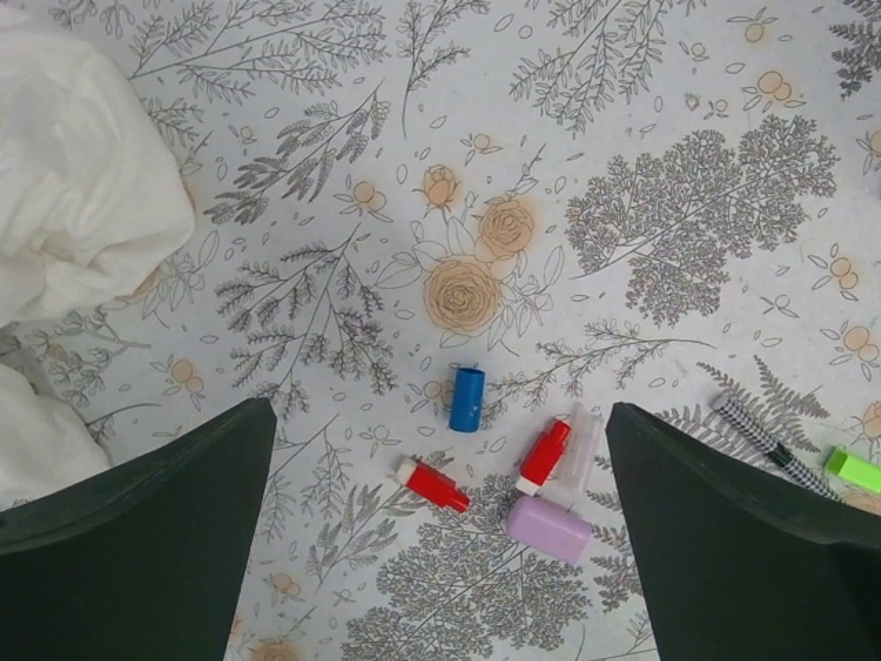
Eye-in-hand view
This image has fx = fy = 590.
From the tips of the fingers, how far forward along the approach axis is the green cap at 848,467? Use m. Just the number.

0.055

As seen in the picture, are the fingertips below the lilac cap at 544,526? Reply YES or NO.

NO

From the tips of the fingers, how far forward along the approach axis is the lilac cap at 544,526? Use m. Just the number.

0.037

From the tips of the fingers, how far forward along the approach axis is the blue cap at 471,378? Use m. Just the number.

0.093

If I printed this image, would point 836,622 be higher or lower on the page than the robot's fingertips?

lower

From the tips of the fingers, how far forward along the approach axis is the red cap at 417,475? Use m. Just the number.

0.061

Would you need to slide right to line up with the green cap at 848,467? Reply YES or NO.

YES

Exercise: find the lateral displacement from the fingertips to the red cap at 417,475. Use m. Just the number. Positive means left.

+0.015

